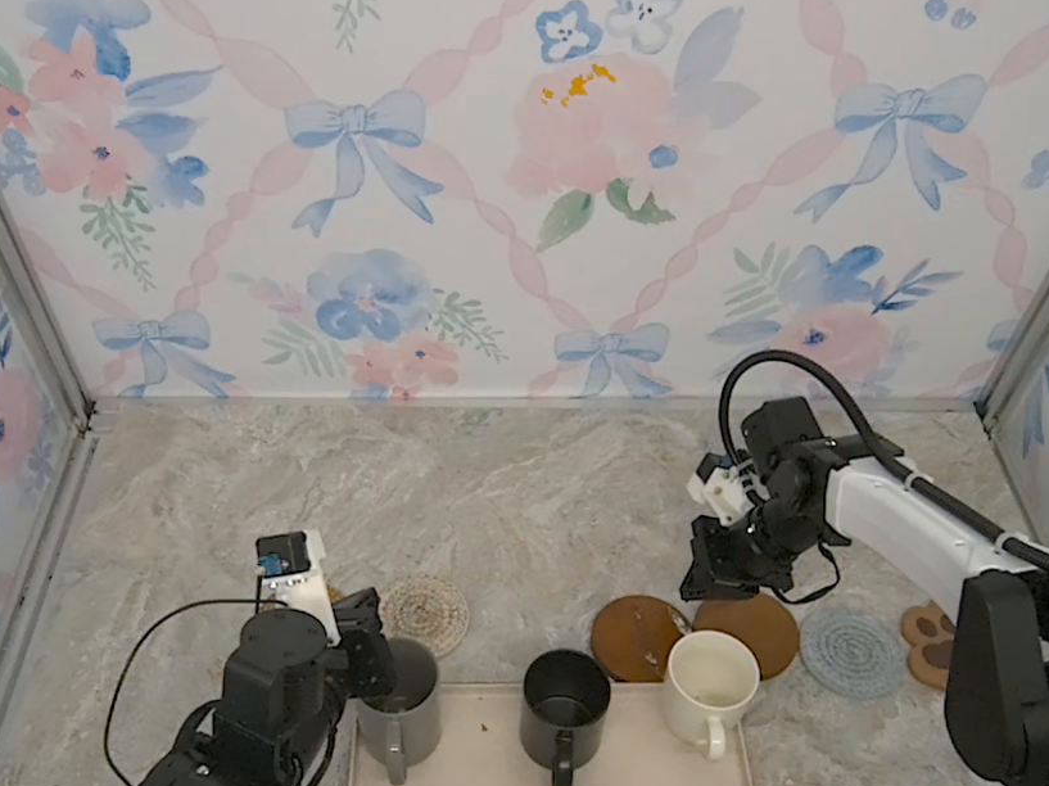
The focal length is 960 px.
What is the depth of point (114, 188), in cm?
103.2
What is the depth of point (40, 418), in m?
1.192
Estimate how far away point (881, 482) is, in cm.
70.3
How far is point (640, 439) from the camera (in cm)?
119.6
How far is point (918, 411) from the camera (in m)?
1.231
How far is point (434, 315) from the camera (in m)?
1.164
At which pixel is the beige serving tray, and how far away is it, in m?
(645, 778), 0.918 m
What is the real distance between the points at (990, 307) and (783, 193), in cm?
32.0
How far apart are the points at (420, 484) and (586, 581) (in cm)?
23.5
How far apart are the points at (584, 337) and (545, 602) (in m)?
0.350
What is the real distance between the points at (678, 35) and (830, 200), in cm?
26.4
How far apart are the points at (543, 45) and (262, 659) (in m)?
0.654
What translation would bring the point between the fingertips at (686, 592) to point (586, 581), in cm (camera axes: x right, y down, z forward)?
-9.4, -0.6, 7.9
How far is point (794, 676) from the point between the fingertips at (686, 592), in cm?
14.3
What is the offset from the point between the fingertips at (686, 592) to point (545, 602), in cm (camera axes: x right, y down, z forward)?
-14.1, 1.7, 6.0
